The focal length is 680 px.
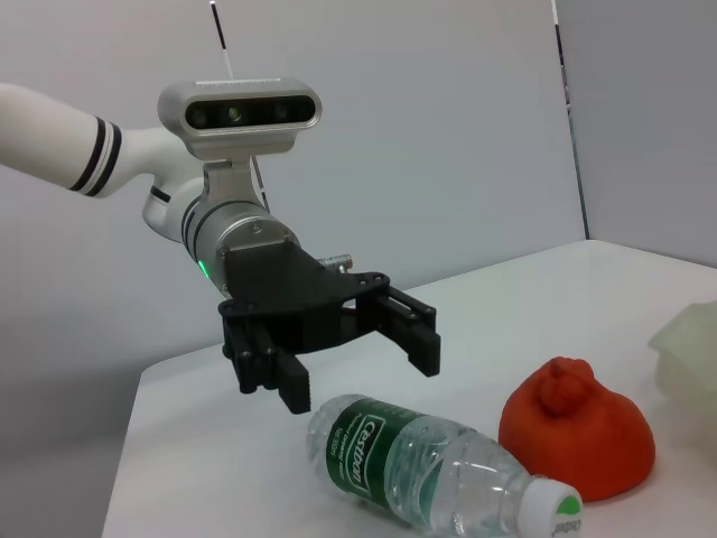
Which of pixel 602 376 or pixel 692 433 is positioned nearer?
pixel 692 433

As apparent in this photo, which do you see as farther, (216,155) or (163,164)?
(163,164)

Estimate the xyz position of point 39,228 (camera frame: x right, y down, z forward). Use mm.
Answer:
(-363, -47, 761)

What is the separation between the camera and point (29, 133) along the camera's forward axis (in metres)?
0.45

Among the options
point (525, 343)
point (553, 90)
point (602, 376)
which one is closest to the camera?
point (602, 376)

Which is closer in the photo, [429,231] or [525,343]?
[525,343]

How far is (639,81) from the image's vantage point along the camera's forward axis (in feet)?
2.40

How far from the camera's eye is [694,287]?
2.189 feet

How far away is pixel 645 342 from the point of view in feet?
1.87

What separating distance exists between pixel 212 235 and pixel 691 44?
504 millimetres

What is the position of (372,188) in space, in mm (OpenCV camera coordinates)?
(8, -103, 855)

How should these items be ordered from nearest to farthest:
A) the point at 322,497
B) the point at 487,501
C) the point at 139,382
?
the point at 487,501, the point at 322,497, the point at 139,382

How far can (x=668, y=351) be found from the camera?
431mm

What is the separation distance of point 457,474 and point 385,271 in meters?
0.54

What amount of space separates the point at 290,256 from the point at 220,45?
0.48 m

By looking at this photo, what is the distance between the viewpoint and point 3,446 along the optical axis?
0.80 m

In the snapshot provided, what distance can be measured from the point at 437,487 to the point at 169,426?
0.34 meters

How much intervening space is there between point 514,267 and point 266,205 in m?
0.32

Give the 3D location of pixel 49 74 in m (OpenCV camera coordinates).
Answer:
(-0.348, -0.216, 0.753)

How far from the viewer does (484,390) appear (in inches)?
21.58

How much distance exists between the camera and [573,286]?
0.75 meters

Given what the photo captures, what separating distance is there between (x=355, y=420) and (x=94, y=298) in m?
0.49

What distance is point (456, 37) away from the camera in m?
0.83
